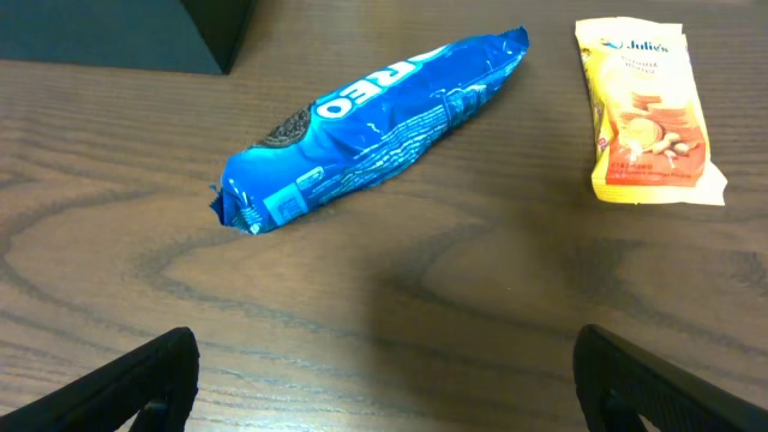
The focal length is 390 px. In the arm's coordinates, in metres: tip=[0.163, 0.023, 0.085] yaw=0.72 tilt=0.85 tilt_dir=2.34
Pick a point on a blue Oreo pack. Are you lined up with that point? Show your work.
Blue Oreo pack: pixel (351, 142)
Spot straight below the gripper: (391, 372)
Error right in the image ≈ -0.019 m
Error up in the image ≈ 0.104 m
Image right, in the arm's axes = (cos(yaw), sin(yaw)) = (cos(0.72), sin(0.72)) = (0.752, 0.659)
Image up, in the arm's axes = (-sin(yaw), cos(yaw)) = (-0.659, 0.752)
Move = error right · image right + error up · image up = -0.019 · (0.752, 0.659) + 0.104 · (-0.659, 0.752) = (-0.083, 0.066) m
Goal = tip + move = (0.163, 0.023) + (-0.083, 0.066) = (0.080, 0.089) m
Length of the move = √((-0.083)² + 0.066²) = 0.106 m
Lined up (within 0.02 m)? 0.106 ≥ 0.02, so no
